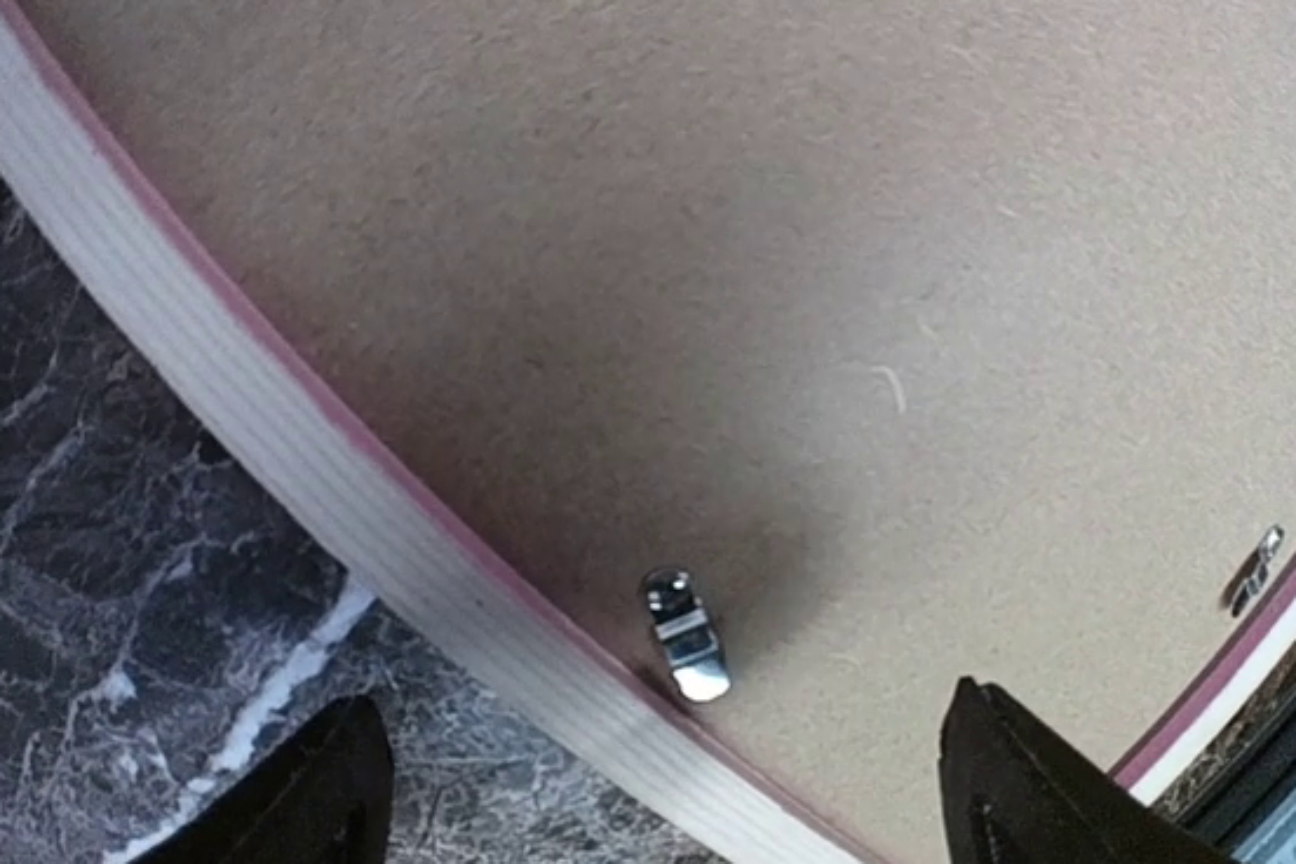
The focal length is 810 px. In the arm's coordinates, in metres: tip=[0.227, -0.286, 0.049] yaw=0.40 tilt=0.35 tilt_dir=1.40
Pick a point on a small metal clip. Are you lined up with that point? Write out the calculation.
Small metal clip: at (686, 637)
Spot straight below the gripper: (636, 652)
Error right in the image ≈ 0.007 m
Error up in the image ≈ 0.002 m
Image right, in the arm's axes = (cos(yaw), sin(yaw)) = (cos(0.40), sin(0.40)) = (0.921, 0.389)
Image up, in the arm's axes = (-sin(yaw), cos(yaw)) = (-0.389, 0.921)
Move = error right × image right + error up × image up = 0.007 × (0.921, 0.389) + 0.002 × (-0.389, 0.921) = (0.006, 0.005) m
Target = tip + move = (0.227, -0.286) + (0.006, 0.005) = (0.233, -0.281) m
Length of the move = √(0.006² + 0.005²) = 0.008 m
Lined up (within 0.02 m)? 0.008 < 0.02, so yes
